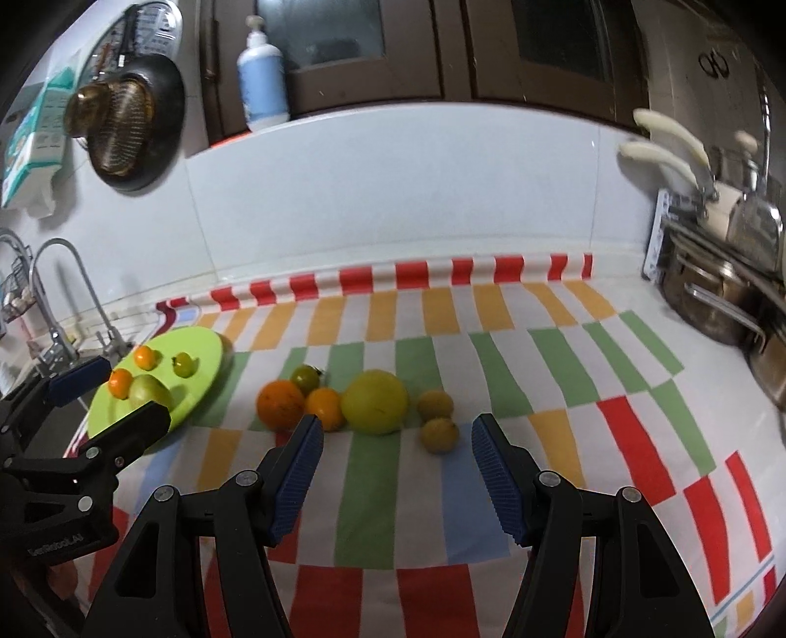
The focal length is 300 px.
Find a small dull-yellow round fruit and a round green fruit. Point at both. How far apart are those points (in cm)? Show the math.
Small dull-yellow round fruit: pixel (440, 433), depth ~ 20.1 cm
Round green fruit: pixel (375, 402), depth ~ 20.7 cm
Difference in the image plane ~ 5.0 cm
Depth difference = 20.7 - 20.1 = 0.6 cm
Straight-line distance = sqrt(difference in the image plane**2 + depth difference**2) = sqrt(5.0**2 + 0.6**2) = 5.0 cm
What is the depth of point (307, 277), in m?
0.39
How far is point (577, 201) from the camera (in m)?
0.35
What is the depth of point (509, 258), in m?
0.38
